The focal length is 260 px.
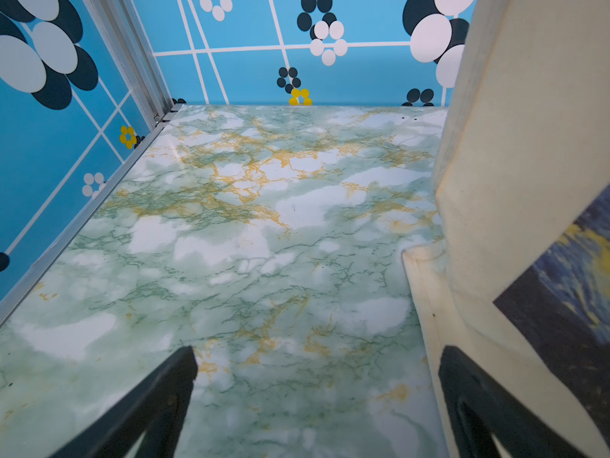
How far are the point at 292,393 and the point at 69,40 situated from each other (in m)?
0.429

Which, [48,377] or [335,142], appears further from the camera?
[335,142]

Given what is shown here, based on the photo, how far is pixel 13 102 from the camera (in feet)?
0.833

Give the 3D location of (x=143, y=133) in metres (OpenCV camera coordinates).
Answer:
(-0.258, -0.145, 0.411)

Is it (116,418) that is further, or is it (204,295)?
(204,295)

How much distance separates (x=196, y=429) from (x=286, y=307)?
8.1 cm

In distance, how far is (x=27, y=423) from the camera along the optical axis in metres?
0.158

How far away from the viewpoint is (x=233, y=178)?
28.1 centimetres

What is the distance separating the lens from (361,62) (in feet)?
1.234

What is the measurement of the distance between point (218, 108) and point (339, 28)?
0.675 ft

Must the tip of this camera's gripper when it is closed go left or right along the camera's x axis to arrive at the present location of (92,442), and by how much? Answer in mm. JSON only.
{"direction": "left", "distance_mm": 50}

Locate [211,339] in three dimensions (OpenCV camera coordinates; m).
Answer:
(-0.063, 0.070, 0.180)

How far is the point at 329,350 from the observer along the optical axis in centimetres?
17.2

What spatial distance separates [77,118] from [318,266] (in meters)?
0.343

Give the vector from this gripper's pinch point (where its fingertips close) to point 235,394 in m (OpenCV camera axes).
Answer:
(-0.044, 0.048, 0.063)

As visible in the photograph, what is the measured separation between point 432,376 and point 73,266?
0.286m

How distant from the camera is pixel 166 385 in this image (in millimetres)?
84

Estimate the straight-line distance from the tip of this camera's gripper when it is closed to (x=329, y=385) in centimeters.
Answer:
7.7

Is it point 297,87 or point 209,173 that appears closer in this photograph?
point 209,173

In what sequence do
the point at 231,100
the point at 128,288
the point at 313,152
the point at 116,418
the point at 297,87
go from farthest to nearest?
the point at 231,100 → the point at 297,87 → the point at 313,152 → the point at 128,288 → the point at 116,418

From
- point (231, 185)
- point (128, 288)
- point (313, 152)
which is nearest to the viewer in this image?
point (128, 288)

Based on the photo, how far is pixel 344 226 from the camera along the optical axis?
234 millimetres

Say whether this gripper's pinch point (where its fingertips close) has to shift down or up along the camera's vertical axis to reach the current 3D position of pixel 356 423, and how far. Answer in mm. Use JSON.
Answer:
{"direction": "down", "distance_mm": 57}

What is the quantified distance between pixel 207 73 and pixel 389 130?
30.3 centimetres

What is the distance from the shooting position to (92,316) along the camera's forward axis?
0.194 meters

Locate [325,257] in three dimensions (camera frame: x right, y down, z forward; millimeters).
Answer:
(18, 22, 215)

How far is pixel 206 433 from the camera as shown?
0.150m
